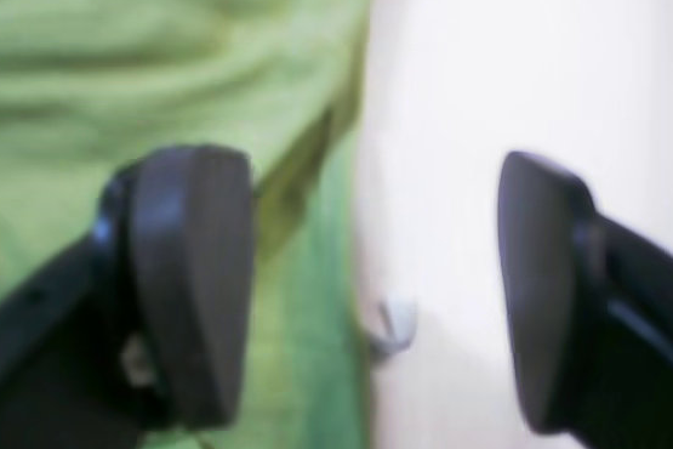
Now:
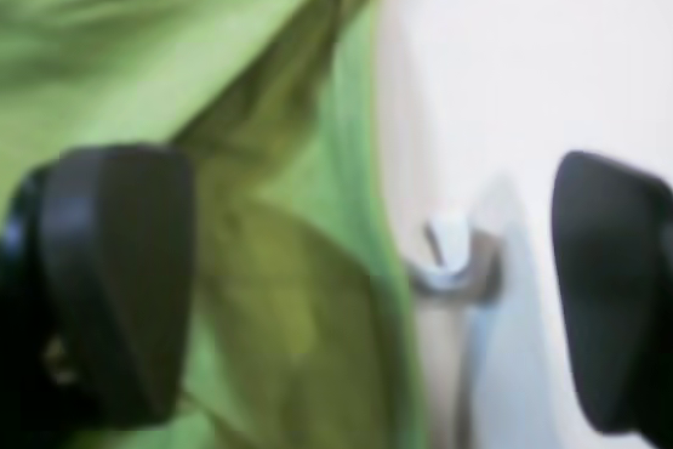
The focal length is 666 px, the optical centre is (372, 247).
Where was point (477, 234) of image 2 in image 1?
[420, 312]
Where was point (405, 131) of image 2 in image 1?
[370, 232]
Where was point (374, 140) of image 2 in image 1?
[346, 237]
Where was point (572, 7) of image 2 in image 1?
[503, 152]
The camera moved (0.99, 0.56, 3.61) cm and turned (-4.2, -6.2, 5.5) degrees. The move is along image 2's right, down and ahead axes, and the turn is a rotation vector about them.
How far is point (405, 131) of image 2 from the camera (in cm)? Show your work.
Match in image 1: (370, 232)
Lens distortion: small
Corrected for the turn = (370, 232) rotated by (4.2, 6.2, -5.5) degrees = (439, 180)
Parallax in y = 180 - 131 = 49 px
Pixels from centre = 180 - 247 = -67 px
Depth = (focal length × move down - pixels from centre × move ahead) / parallax = (666 × 0.56 - (-67) × 3.61) / 49 = (372.96 - (-241.87)) / 49 = 614.83 / 49 = 12.5 cm
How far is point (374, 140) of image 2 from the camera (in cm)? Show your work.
Match in image 1: (346, 237)
Lens distortion: small
Corrected for the turn = (346, 237) rotated by (4.2, 6.2, -5.5) degrees = (415, 187)
Parallax in y = 187 - 140 = 47 px
Pixels from centre = 187 - 247 = -60 px
Depth = (focal length × move down - pixels from centre × move ahead) / parallax = (666 × 0.56 - (-60) × 3.61) / 47 = (372.96 - (-216.6)) / 47 = 589.56 / 47 = 12.5 cm
